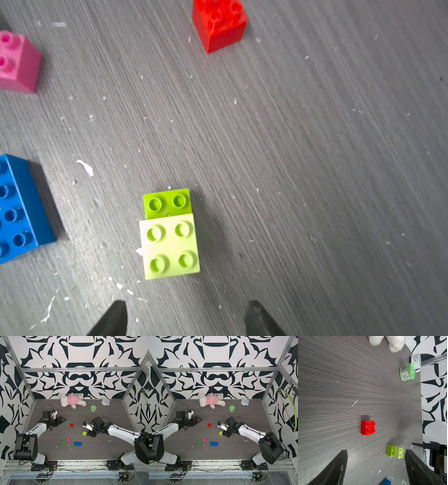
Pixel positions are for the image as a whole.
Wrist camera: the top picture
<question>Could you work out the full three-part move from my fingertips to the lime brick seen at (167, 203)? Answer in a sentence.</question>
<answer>Along the gripper's own axes, the lime brick seen at (167, 203) is offset from the fingertips by 1.9 centimeters to the left, 1.7 centimeters up and 5.9 centimeters forward.</answer>
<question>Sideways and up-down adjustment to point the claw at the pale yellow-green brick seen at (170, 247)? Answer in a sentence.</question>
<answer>Pointing the fingers straight at the pale yellow-green brick seen at (170, 247) calls for a shift of 1.4 centimeters to the left and 0.6 centimeters up.</answer>
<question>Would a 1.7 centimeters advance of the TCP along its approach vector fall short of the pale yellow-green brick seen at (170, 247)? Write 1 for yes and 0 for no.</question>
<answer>1</answer>
